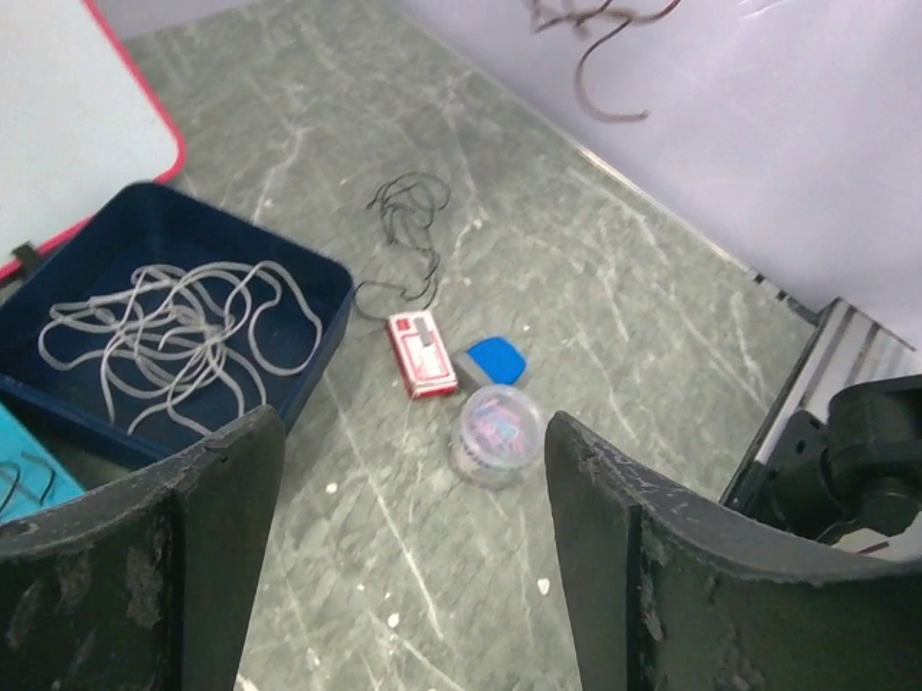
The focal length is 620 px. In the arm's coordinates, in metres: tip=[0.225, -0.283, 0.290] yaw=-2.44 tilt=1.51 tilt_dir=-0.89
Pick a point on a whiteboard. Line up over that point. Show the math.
Whiteboard: pixel (0, 123)
Where the gripper would land: (311, 641)
Gap right in the image ≈ -0.252 m
Gap up in the image ≈ 0.289 m
Image right, in the arm's axes = (cos(yaw), sin(yaw)) = (cos(-2.44), sin(-2.44)) = (-0.764, -0.645)
Image up, in the arm's axes = (-sin(yaw), cos(yaw)) = (0.645, -0.764)
Move = gap right * image right + gap up * image up = -0.252 * (-0.764, -0.645) + 0.289 * (0.645, -0.764) = (0.379, -0.058) m
Target = tip + move = (0.225, -0.283) + (0.379, -0.058) = (0.604, -0.341) m
Distance to move = sqrt(0.379^2 + (-0.058)^2) = 0.383 m
Already lined up (within 0.02 m)? 0.383 >= 0.02, so no
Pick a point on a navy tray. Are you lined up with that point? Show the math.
Navy tray: pixel (153, 226)
Where the gripper would land: (311, 641)
Gap right in the image ≈ -0.160 m
Gap up in the image ≈ 0.286 m
Image right, in the arm's axes = (cos(yaw), sin(yaw)) = (cos(-2.44), sin(-2.44)) = (-0.764, -0.645)
Image up, in the arm's axes = (-sin(yaw), cos(yaw)) = (0.645, -0.764)
Move = gap right * image right + gap up * image up = -0.160 * (-0.764, -0.645) + 0.286 * (0.645, -0.764) = (0.307, -0.115) m
Target = tip + move = (0.225, -0.283) + (0.307, -0.115) = (0.532, -0.398) m
Distance to move = sqrt(0.307^2 + (-0.115)^2) = 0.328 m
Lined up (within 0.02 m)? 0.328 >= 0.02, so no
